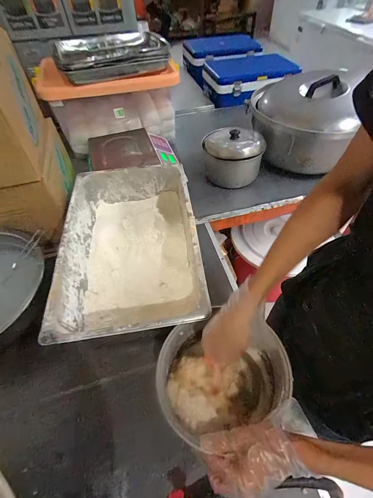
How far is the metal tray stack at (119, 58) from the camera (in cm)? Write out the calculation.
Edges: (55, 64), (170, 49)
Physical size ≈ 42.8 cm
Size in pixels = √((170 − 55)² + (64 − 49)²) = 116 px
Focal length ≈ 250 px
Depth = focal length × physical size ÷ size in pixels = 250 × 42.8 ÷ 116 = 92.2 cm
